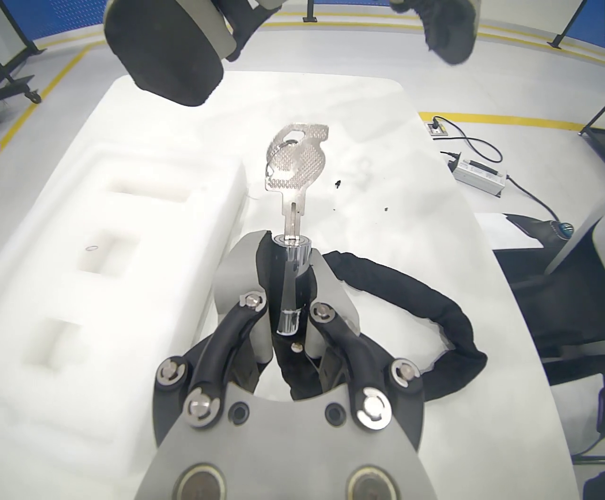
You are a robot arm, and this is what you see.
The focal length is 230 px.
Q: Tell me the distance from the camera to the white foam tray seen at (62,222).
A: ~227 mm
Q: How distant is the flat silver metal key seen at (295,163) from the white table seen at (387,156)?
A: ~319 mm
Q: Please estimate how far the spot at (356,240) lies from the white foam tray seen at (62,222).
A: ~328 mm
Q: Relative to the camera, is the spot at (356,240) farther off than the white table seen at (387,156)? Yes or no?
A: no
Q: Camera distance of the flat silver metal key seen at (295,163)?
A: ~97 mm
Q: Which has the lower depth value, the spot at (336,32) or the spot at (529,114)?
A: the spot at (529,114)
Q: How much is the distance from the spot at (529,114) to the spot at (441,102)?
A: ~661 mm
